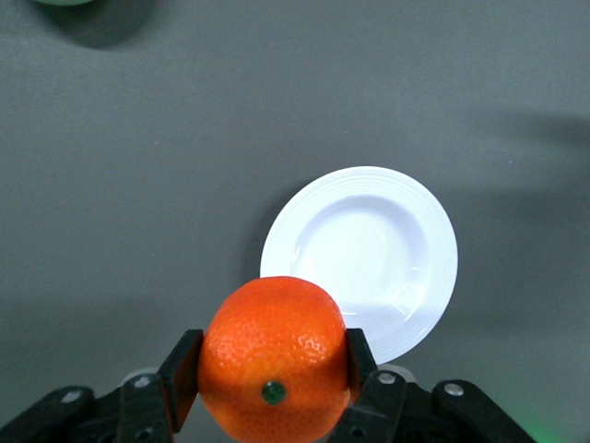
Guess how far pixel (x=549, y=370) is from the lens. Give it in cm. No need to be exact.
48
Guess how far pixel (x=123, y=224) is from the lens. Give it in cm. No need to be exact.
36
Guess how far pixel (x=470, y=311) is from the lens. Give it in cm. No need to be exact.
45
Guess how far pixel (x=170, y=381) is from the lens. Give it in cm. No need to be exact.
12
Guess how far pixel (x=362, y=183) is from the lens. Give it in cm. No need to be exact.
37
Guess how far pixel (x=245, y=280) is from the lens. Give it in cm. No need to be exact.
39
